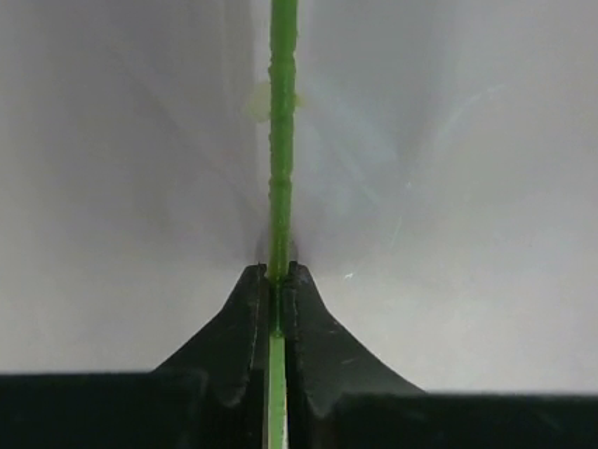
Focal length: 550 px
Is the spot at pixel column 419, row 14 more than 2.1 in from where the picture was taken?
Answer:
Yes.
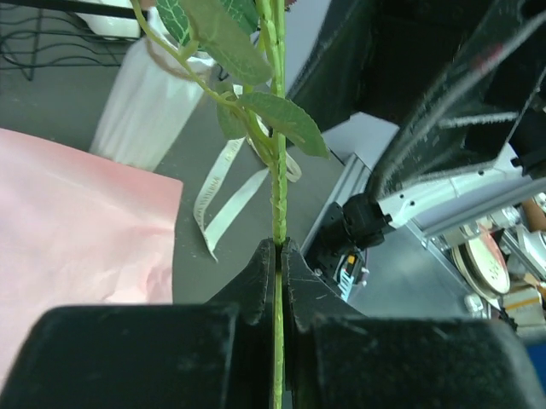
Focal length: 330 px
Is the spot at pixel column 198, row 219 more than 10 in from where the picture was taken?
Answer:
Yes.
